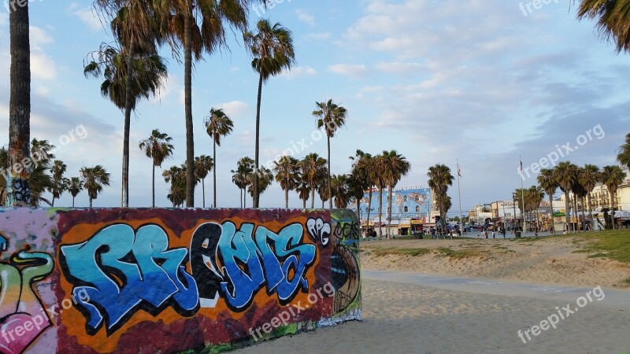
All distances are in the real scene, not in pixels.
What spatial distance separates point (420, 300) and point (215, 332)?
24.5ft

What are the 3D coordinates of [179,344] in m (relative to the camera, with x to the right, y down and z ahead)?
(-2.20, 2.71, 7.32)

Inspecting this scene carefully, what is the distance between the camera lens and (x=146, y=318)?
701 cm

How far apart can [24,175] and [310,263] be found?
17.8 ft

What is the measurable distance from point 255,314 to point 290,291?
3.11ft

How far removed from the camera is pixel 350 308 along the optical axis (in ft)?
33.5

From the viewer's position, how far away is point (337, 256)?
10.1 m

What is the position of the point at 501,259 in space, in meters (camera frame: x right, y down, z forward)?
(9.62, 4.25, 23.34)

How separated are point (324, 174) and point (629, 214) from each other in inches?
1624

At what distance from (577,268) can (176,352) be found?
1818cm

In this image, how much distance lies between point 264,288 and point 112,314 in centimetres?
285

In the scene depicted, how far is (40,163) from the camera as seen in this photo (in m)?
27.9

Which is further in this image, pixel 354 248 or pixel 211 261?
pixel 354 248

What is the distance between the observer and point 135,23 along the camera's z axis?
52.7 ft

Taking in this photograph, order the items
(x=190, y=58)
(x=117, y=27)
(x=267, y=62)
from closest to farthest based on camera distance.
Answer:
(x=190, y=58) → (x=117, y=27) → (x=267, y=62)

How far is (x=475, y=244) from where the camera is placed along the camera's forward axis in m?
31.7

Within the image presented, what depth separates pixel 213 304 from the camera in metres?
7.83

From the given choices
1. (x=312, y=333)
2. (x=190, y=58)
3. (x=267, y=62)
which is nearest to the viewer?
(x=312, y=333)

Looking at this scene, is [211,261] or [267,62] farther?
[267,62]

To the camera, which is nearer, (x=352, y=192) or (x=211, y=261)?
(x=211, y=261)

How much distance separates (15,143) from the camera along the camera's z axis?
273 inches

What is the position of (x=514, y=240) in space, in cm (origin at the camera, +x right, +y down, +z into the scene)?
(1506, 478, 3409)

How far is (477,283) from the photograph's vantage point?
60.0 feet
